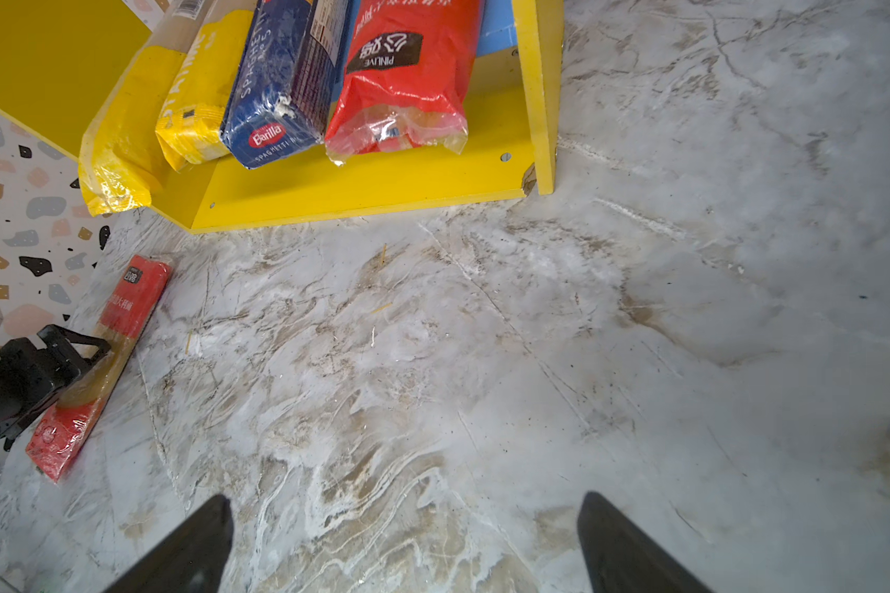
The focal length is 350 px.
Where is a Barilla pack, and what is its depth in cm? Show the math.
Pixel: (279, 103)
Edge pixels: (238, 72), (331, 91)
Apparent size = sqrt((331 - 238)^2 + (91 - 72)^2) = 95 px
True size: about 5.8 cm
Depth = focal length * true size / apparent size = 350 * 5.8 / 95 = 21.4 cm
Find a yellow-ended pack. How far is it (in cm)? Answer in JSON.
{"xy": [188, 127], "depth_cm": 25.1}
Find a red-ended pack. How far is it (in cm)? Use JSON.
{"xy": [411, 53], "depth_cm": 16.9}
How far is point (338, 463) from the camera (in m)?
0.304
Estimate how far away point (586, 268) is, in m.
0.274
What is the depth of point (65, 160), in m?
0.662
